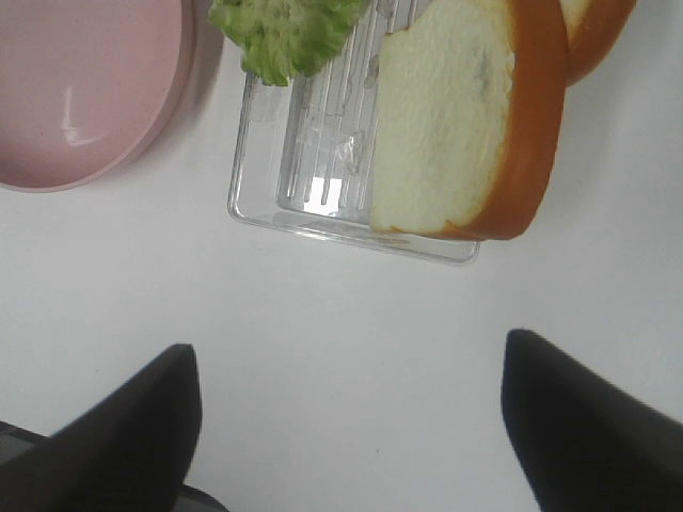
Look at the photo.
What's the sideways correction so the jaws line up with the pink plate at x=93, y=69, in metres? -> Left 0.155 m
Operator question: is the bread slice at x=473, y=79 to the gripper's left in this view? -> Nope
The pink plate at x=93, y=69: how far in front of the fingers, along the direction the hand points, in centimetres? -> 26.6 cm
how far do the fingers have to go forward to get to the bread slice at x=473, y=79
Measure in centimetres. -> 10.1 cm
